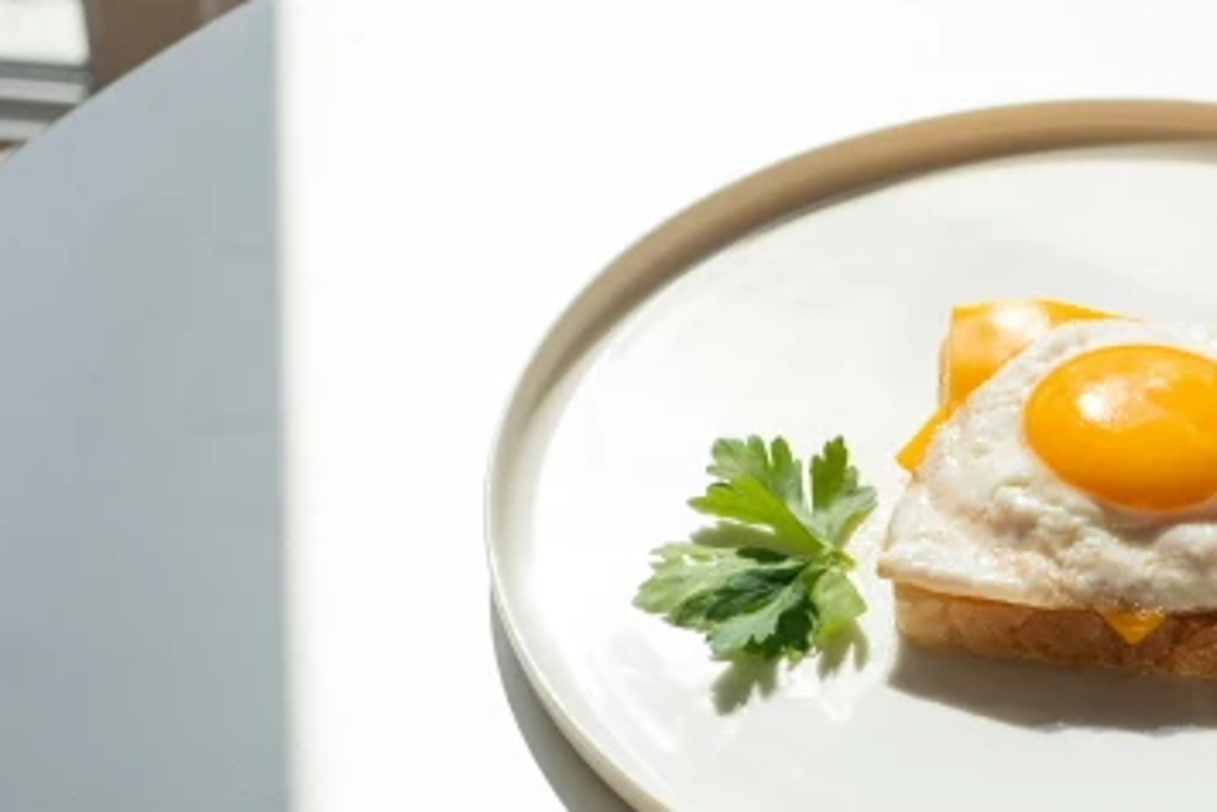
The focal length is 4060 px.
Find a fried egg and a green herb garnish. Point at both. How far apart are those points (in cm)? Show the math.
Fried egg: pixel (1170, 471), depth ≈ 80.6 cm
Green herb garnish: pixel (766, 553), depth ≈ 81.0 cm
Difference across the image ≈ 8.2 cm
Depth difference = 81.0 - 80.6 = 0.4 cm
Straight-line distance = sqrt(difference across the image^2 + depth difference^2) = sqrt(8.2^2 + 0.4^2) = 8.2 cm
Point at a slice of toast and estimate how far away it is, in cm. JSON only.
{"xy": [1174, 645], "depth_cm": 79.2}
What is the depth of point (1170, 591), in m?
0.79
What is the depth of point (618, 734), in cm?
78.1
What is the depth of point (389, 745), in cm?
79.5
